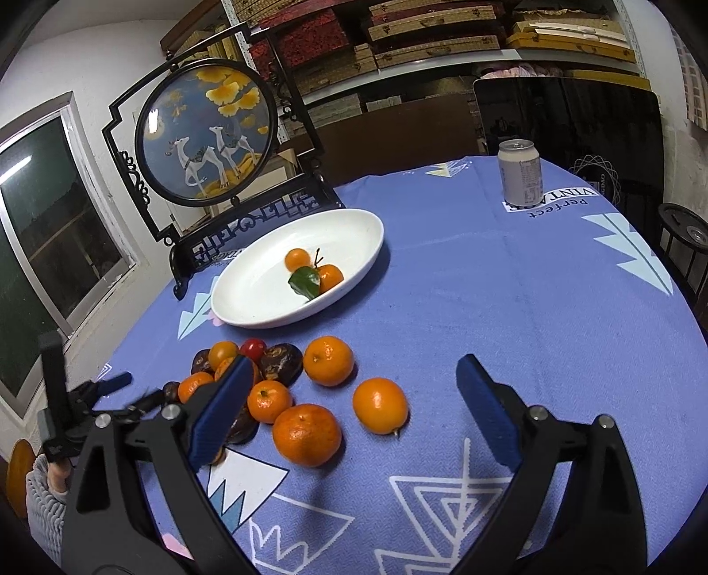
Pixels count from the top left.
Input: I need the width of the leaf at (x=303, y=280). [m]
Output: 0.032 meters
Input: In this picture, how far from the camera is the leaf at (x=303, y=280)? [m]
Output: 0.269 meters
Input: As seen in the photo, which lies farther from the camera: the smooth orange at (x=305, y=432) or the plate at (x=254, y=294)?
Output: The plate
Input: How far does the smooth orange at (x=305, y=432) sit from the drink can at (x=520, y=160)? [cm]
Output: 38.1 centimeters
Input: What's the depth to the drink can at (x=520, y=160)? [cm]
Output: 28.6 centimeters
